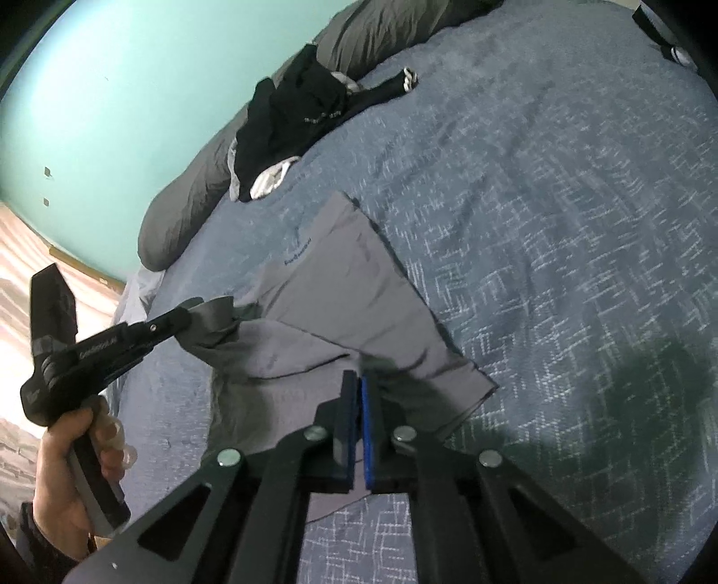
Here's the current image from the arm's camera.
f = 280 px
[INFO] distance the surface at x=215, y=220 to the surface at x=156, y=411: 57.3 centimetres
[INFO] the surface at x=132, y=421 depth: 54.9 centimetres
[INFO] estimated 3D distance, the surface at x=553, y=320 to the surface at x=522, y=414: 4.5 centimetres
[INFO] the surface at x=566, y=297 → the surface at x=132, y=421 length: 92.7 centimetres
[INFO] camera range to the surface at x=215, y=220: 73.4 centimetres
